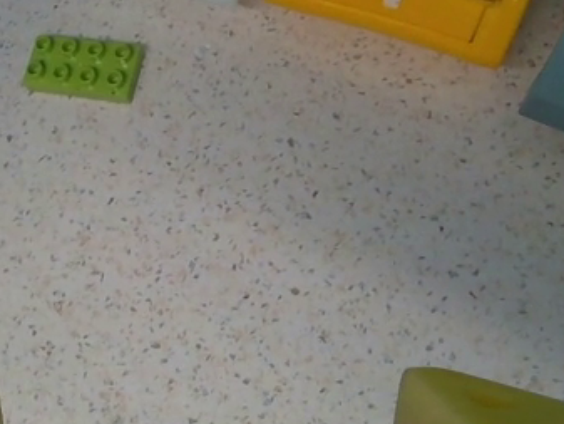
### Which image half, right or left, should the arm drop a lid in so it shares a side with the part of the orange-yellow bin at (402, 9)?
Right

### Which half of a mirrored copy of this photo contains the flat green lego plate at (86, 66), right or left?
Right

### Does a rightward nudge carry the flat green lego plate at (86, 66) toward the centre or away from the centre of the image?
Toward the centre

